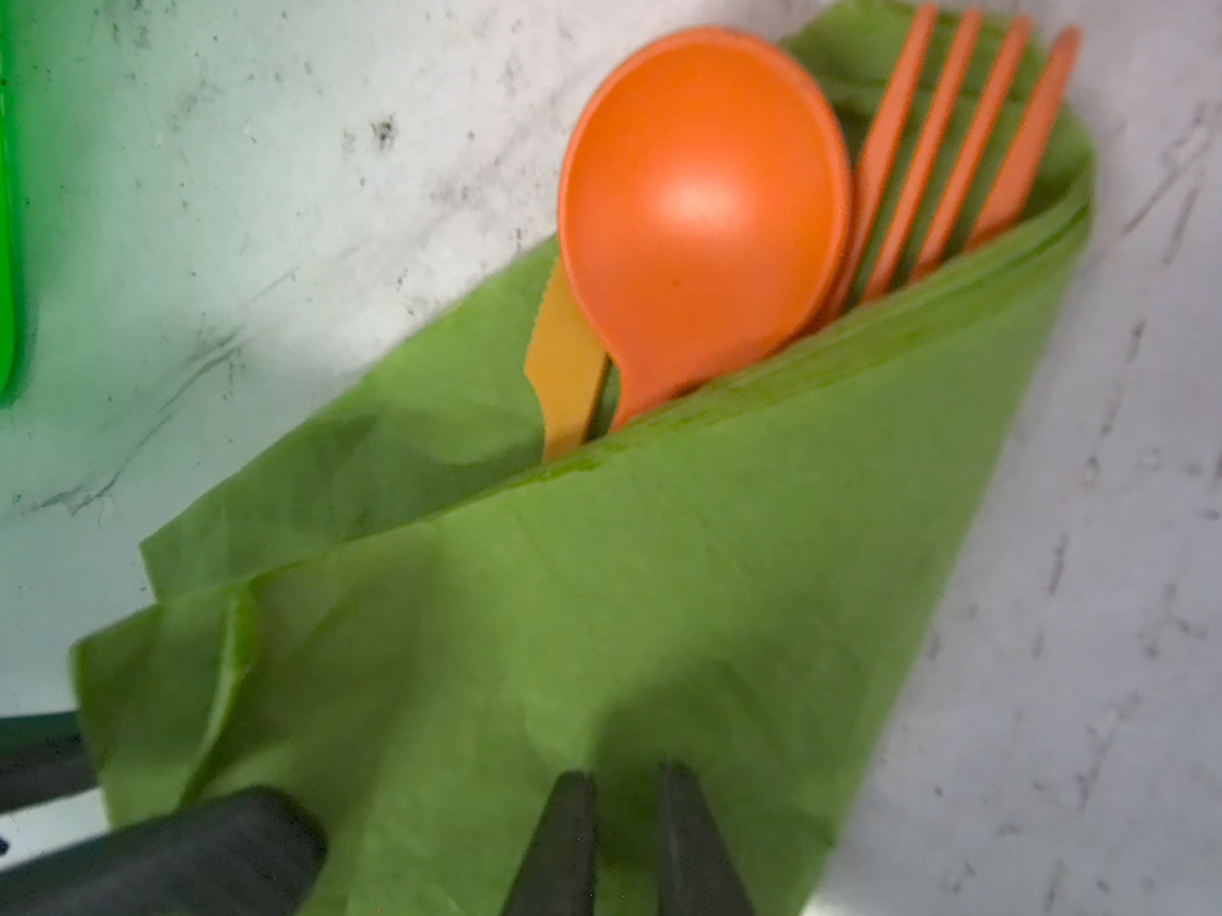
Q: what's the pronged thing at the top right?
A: It's an orange fork, partly tucked into green folded material.
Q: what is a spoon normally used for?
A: scooping and eating food
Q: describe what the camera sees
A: An orange spoon and fork and a yellow-orange knife are tucked into a folded green napkin on a pale, marked surface, with dark gripper fingers at the bottom and a bright green edge at the left.
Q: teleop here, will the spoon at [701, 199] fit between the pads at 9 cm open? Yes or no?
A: yes
